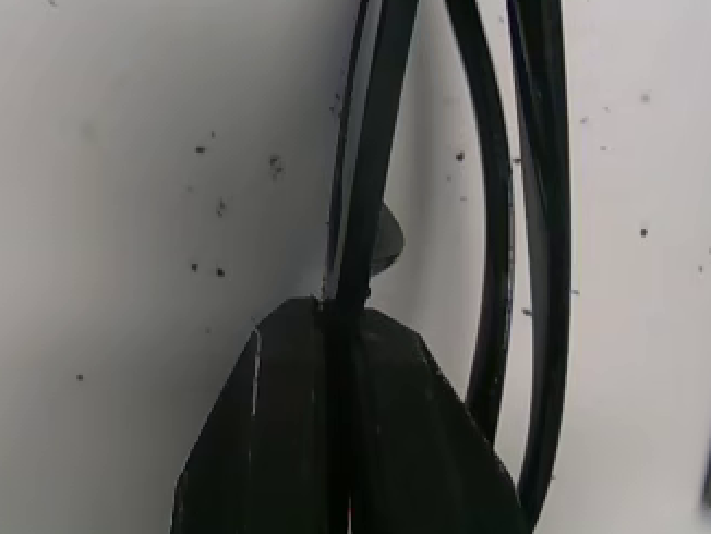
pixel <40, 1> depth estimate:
0.122 meters.
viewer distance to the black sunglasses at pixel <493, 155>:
0.145 meters.
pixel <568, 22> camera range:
0.149 meters.
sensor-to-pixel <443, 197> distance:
0.154 meters.
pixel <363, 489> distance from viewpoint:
0.091 meters.
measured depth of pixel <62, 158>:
0.131 meters.
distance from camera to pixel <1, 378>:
0.141 meters.
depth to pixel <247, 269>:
0.147 meters.
